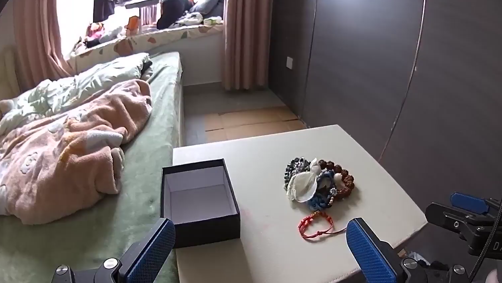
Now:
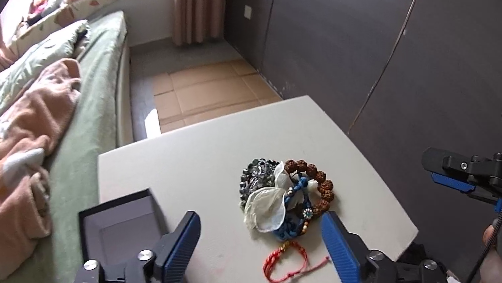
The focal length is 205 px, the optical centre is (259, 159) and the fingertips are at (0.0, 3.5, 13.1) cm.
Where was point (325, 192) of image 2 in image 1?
[347, 182]
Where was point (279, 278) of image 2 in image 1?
[311, 234]
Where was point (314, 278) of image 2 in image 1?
[338, 238]
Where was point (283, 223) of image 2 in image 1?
[315, 196]
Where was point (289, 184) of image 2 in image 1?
[320, 171]
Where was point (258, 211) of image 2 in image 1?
[297, 187]
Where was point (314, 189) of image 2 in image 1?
[339, 180]
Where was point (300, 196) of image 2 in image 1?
[328, 182]
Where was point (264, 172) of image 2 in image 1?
[303, 165]
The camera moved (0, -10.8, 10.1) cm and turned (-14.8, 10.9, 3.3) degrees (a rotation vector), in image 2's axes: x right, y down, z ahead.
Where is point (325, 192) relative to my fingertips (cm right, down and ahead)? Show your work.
Match in image 1: (347, 182)
Lens distortion: small
Corrected for the turn = (347, 182) rotated by (14.8, -10.9, -3.3) degrees = (304, 125)
Disparity in y = 125 - 192 = -67 px
Pixels from centre = 125 - 159 = -34 px
Depth = (focal length · move down - pixels from centre · move ahead) / disparity = (205 · (-10.8) - (-34) · 10.1) / (-67) = (-2214 - (-343.4)) / (-67) = -1870.6 / (-67) = 27.9 cm
Right of the camera ≈ 9.4 cm
Down from the camera ≈ 4.7 cm
From the fingertips = (right, down, depth) - fingertips = (9.4, 4.7, 27.9) - (0.0, 3.5, 13.1) = (9.4, 1.2, 14.8) cm
Between the fingers? no
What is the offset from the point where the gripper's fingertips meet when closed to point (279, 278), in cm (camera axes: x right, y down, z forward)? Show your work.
Match in image 1: (311, 234)
Lens distortion: too large to triangulate
Estimated depth ≈ 21.4 cm
Right of the camera ≈ 2.4 cm
Down from the camera ≈ 14.1 cm
From the fingertips = (right, down, depth) - fingertips = (2.4, 14.1, 21.4) - (0.0, 3.5, 13.1) = (2.4, 10.6, 8.3) cm
Between the fingers? no
